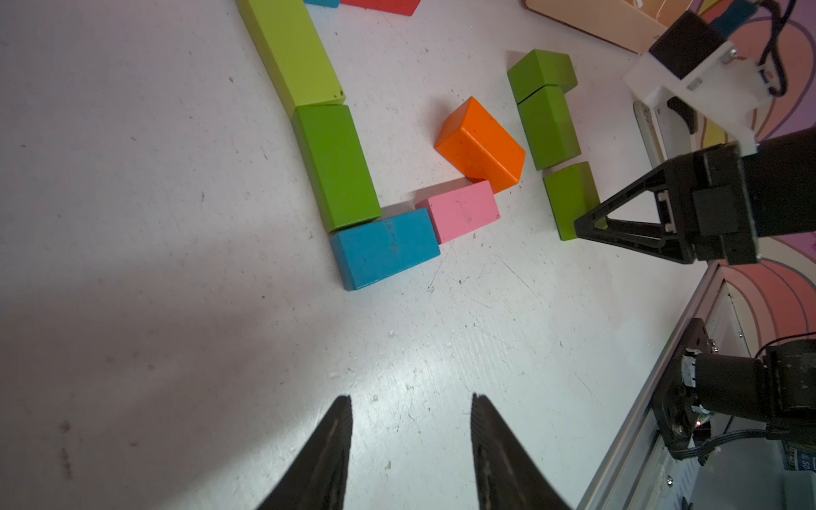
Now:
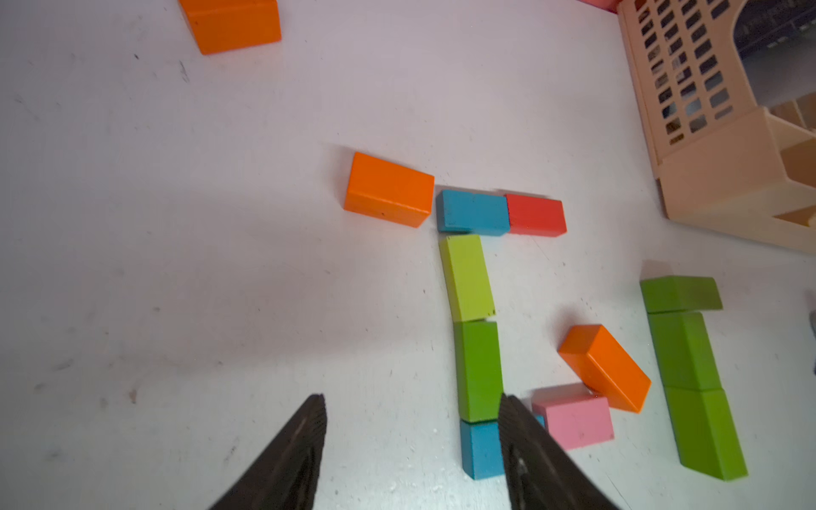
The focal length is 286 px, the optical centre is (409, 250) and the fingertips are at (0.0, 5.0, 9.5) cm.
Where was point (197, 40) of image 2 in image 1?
out of view
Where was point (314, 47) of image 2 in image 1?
out of view
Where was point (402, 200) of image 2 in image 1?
out of view
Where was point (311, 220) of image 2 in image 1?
out of view
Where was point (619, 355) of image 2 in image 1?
[493, 127]
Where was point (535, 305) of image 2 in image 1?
[401, 98]
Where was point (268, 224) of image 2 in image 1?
out of view
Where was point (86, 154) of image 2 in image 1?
out of view
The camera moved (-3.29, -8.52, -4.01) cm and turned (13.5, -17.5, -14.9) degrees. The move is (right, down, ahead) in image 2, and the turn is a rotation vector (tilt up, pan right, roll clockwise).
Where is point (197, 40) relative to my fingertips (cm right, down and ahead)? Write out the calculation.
Same point in image 1: out of view, so can't triangulate
Depth ≈ 19.8 cm
Right of the camera ≈ -14.8 cm
Down from the camera ≈ -13.7 cm
Offset = (right, down, depth) - fingertips = (-14.8, -13.7, 19.8) - (0.0, 5.0, 9.5) = (-14.8, -18.7, 10.3) cm
Would the fingertips close on that exact spot? no
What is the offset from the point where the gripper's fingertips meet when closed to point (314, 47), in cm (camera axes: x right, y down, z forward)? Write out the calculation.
Same point in image 1: out of view, so can't triangulate
Depth ≈ 24.1 cm
Right of the camera ≈ -8.0 cm
Down from the camera ≈ -16.1 cm
Offset = (right, down, depth) - fingertips = (-8.0, -16.1, 24.1) - (0.0, 5.0, 9.5) = (-8.0, -21.1, 14.6) cm
Would the fingertips close on that exact spot? no
